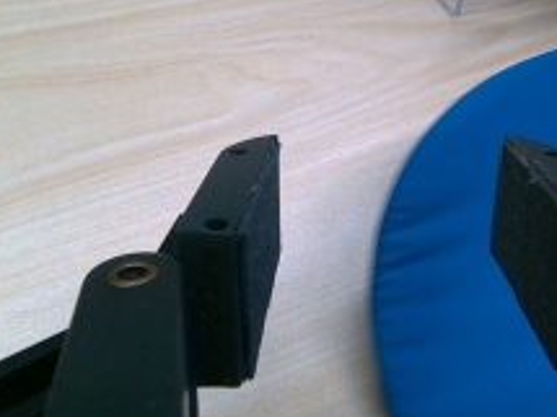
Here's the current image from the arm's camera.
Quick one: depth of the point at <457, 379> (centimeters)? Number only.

13.6

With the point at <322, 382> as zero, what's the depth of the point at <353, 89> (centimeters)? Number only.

5.7

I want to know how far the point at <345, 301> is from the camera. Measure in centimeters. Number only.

16.1

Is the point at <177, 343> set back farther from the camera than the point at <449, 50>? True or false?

False

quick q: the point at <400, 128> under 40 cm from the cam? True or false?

True

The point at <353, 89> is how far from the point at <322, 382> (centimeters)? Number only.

10.7

